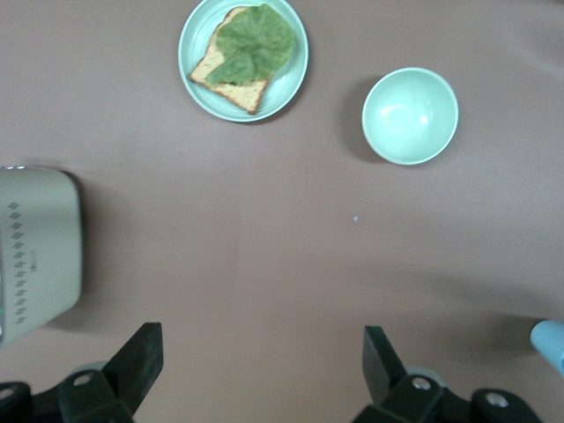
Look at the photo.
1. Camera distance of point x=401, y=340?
23.1 inches
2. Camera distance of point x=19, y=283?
18.0 inches
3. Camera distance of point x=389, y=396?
4.0 inches
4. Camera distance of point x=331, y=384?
23.8 inches
